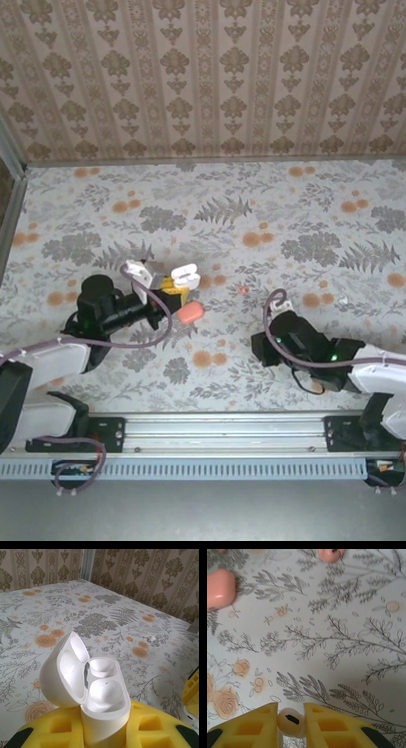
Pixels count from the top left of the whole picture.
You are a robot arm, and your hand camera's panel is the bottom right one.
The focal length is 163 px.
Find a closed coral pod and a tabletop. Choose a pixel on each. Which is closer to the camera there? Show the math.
Closed coral pod: pixel (213, 591), depth ≈ 17.8 cm
Tabletop: pixel (370, 619), depth ≈ 13.1 cm
Depths: 13.1 < 17.8
Closer to the camera: tabletop
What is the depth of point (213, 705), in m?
0.166
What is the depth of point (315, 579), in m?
0.158
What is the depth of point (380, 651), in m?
0.123
